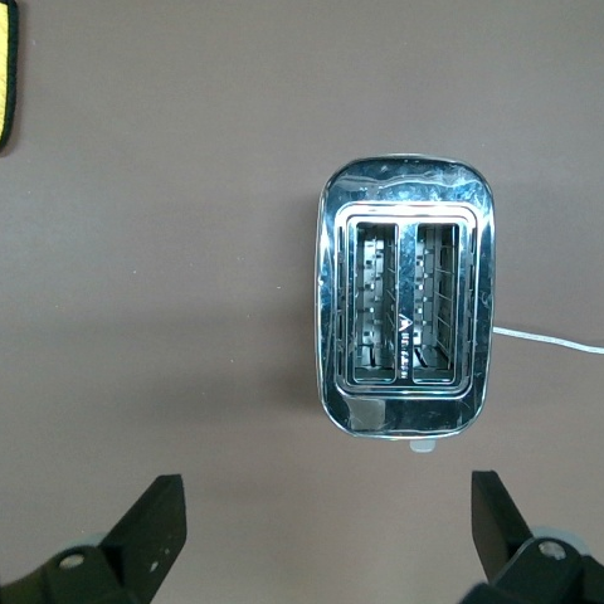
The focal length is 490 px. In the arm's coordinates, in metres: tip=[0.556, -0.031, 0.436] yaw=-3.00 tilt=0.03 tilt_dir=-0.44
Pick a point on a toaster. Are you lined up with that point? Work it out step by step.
Toaster: at (409, 308)
Going straight down, the gripper lands at: (353, 343)
Offset right in the picture ~ 0.049 m
Offset up in the picture ~ 0.029 m
Picture right, in the arm's axes = (cos(yaw), sin(yaw)) = (cos(-3.00), sin(-3.00)) = (-0.990, -0.141)
Picture up, in the arm's axes = (-sin(yaw), cos(yaw)) = (0.141, -0.990)
Move = offset right * picture right + offset up * picture up = 0.049 * (-0.990, -0.141) + 0.029 * (0.141, -0.990) = (-0.044, -0.036) m
Target = tip + move = (0.556, -0.031) + (-0.044, -0.036) = (0.512, -0.067) m
Length of the move = sqrt((-0.044)**2 + (-0.036)**2) = 0.057 m
Lined up (within 0.02 m)? 0.057 >= 0.02, so no
